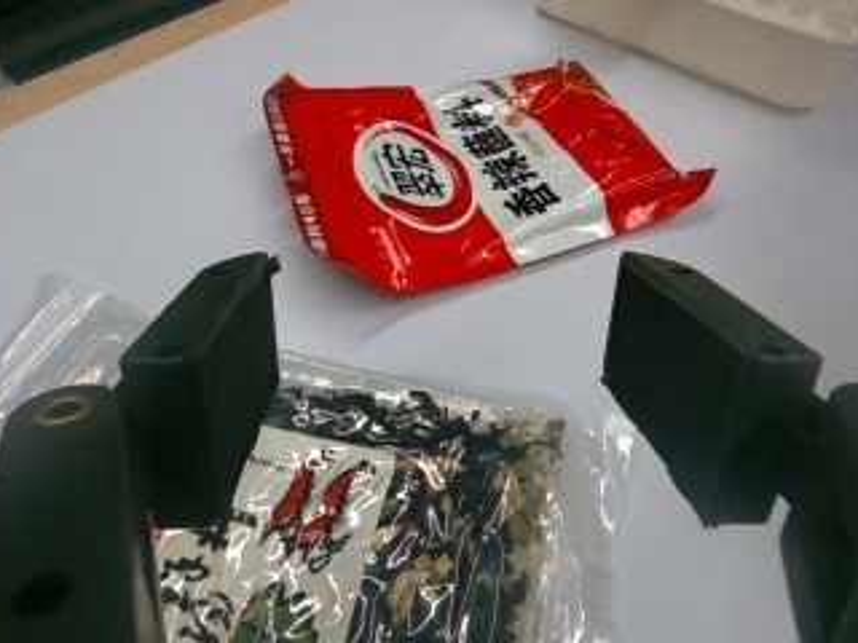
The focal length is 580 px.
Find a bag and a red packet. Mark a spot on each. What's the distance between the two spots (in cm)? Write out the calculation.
Bag: at (403, 534), depth ≈ 19.5 cm
Red packet: at (470, 167), depth ≈ 33.0 cm
Offset in the image plane ≈ 16.3 cm
Depth offset = 33.0 - 19.5 = 13.5 cm
Total distance = √(offset in the image plane² + depth offset²) = √(16.3² + 13.5²) = 21.2 cm
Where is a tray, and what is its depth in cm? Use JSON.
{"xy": [752, 41], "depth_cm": 35.1}
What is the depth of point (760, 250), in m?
0.30
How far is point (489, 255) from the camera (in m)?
0.29
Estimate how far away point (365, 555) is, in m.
0.19
